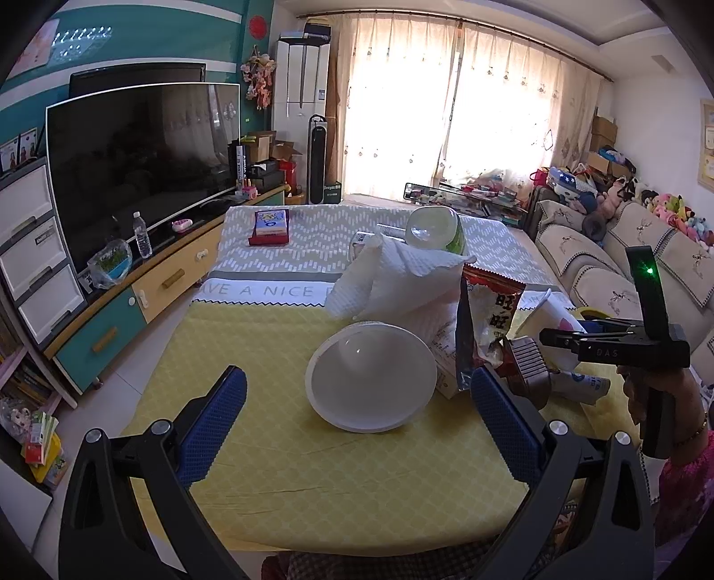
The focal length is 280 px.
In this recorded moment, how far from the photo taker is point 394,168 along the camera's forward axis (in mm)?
2754

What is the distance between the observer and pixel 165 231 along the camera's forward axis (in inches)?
50.40

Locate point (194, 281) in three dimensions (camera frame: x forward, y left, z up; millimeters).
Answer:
(1370, 911, 73)

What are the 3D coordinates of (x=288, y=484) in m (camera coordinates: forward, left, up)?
(0.159, 0.048, -0.137)

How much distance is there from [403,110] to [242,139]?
1668mm

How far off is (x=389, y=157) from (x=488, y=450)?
3.00 m

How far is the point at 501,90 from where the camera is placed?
75.53 inches

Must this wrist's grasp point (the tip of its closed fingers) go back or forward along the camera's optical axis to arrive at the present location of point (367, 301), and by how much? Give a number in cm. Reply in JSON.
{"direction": "forward", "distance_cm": 8.6}

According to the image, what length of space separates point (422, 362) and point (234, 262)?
1.054 ft

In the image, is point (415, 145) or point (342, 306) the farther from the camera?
point (415, 145)

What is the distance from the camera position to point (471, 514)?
14.1cm

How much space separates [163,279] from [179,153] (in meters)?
0.84

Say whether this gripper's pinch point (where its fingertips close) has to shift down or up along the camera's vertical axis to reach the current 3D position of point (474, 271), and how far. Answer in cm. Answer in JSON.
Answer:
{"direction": "up", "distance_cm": 5.5}

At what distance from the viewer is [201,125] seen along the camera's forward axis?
4.480 feet

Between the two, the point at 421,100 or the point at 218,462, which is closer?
the point at 218,462

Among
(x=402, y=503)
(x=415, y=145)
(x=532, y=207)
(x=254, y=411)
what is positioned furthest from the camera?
(x=415, y=145)

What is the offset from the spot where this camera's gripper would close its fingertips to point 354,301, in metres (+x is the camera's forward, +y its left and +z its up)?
(0.100, 0.000, 0.029)

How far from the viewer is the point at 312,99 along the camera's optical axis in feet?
6.99

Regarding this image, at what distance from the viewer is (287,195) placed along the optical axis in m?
2.30

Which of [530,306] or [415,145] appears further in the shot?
[415,145]

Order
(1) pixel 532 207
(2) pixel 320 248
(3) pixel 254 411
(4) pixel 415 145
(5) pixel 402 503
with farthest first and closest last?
1. (4) pixel 415 145
2. (1) pixel 532 207
3. (2) pixel 320 248
4. (3) pixel 254 411
5. (5) pixel 402 503

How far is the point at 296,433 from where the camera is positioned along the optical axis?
0.20 m

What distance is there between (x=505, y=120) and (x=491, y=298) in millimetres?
2977

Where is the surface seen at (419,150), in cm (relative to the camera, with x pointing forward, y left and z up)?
(258.2, -69.1, 153.4)

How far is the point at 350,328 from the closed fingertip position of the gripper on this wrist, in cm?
5.4

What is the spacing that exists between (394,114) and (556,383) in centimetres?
298.3

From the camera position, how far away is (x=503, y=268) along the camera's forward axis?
450 mm
